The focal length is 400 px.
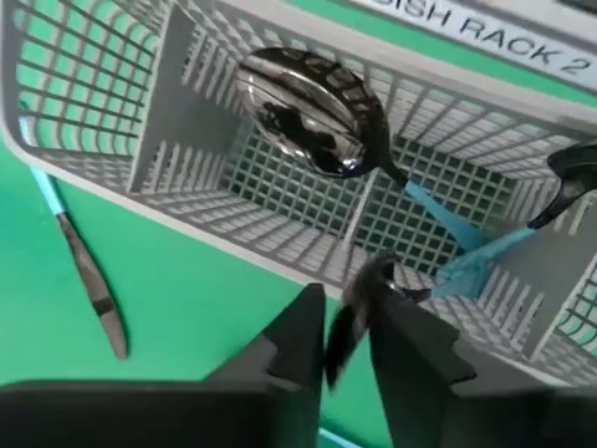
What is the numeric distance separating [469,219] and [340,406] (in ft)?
0.563

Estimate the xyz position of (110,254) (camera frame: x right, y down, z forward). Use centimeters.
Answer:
(-15.4, 2.5, 33.2)

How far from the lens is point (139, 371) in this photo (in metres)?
0.337

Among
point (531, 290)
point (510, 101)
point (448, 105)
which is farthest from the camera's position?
point (531, 290)

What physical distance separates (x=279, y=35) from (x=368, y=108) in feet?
0.143

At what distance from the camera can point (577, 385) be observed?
15.4 cm

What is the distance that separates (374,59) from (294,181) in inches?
6.46

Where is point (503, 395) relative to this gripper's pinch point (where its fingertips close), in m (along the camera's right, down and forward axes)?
(0.010, 0.000, -0.064)

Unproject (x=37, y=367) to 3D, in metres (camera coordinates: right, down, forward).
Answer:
(-0.229, 0.126, 0.355)

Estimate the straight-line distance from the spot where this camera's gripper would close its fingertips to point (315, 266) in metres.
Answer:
0.080

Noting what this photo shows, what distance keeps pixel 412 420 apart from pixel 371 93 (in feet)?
0.406

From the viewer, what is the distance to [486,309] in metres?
0.225

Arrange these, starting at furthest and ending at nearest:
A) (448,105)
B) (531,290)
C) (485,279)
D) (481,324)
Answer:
(485,279)
(481,324)
(531,290)
(448,105)

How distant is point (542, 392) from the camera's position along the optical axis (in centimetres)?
3.8

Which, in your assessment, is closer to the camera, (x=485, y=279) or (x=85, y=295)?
(x=485, y=279)

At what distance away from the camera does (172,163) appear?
214 millimetres

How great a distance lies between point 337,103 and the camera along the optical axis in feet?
0.495

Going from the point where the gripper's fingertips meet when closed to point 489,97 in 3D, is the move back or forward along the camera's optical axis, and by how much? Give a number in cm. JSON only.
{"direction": "forward", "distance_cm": 2.0}

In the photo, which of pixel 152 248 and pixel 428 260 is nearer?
pixel 428 260

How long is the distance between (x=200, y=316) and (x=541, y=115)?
274 millimetres

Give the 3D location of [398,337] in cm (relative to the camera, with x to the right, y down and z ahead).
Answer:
(1.9, 2.2, 7.7)

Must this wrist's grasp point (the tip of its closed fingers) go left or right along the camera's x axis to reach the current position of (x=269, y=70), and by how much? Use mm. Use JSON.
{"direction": "left", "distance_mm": 24}

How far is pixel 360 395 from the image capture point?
0.306 meters

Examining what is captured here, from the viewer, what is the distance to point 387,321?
8.4 centimetres

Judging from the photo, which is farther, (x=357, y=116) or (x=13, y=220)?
(x=13, y=220)

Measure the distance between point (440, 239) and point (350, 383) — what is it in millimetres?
130

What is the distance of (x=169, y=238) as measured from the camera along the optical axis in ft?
1.054
